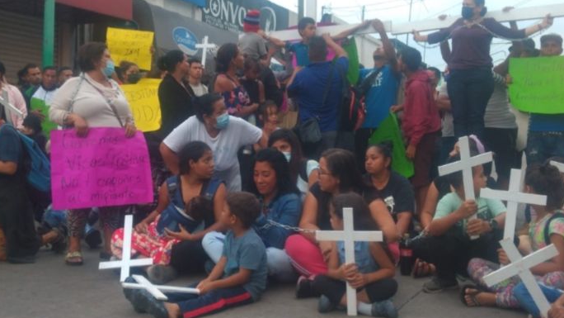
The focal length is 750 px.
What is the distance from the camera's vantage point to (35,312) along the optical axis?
4.75m

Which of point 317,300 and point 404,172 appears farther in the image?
point 404,172

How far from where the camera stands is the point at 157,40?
47.5 feet

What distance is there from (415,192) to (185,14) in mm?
12982

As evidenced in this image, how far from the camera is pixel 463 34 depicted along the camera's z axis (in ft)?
21.7

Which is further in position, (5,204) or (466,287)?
(5,204)

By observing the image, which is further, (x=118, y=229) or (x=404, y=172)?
(x=404, y=172)

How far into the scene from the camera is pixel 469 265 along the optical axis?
512cm

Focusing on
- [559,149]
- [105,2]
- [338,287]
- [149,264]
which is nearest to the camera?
[338,287]

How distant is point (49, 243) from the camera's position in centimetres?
672

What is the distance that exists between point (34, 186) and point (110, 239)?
0.79 meters

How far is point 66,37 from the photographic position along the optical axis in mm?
13914

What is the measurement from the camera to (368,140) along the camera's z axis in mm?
7588

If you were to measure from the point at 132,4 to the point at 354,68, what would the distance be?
25.3 ft

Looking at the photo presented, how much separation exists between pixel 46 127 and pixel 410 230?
450cm

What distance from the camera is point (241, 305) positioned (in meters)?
4.90

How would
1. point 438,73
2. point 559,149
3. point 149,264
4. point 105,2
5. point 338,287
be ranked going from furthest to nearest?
point 105,2 > point 438,73 > point 559,149 > point 149,264 > point 338,287

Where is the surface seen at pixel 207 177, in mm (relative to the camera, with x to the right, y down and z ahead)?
(-588, 143, 5906)

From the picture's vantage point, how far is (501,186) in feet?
23.5

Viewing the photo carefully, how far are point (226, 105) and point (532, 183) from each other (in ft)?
10.5

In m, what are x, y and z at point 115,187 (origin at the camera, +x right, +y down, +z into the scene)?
(-1.37, 0.23, 6.15)

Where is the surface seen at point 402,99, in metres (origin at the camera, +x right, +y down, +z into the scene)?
(1.26, -0.62, 7.92)

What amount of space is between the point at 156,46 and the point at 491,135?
845 centimetres
